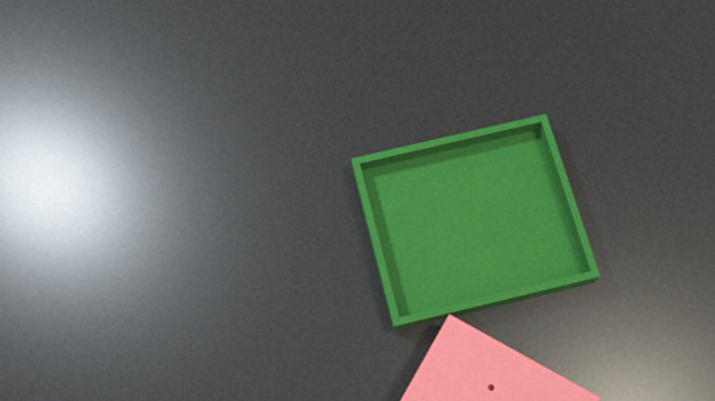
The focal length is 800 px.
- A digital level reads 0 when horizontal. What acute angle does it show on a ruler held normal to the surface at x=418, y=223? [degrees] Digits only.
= 90
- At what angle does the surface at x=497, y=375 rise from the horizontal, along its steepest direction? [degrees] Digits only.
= 0
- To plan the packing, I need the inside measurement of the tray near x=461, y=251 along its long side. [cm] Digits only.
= 15
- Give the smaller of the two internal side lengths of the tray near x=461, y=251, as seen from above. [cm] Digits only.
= 13
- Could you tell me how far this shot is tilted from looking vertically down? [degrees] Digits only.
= 21
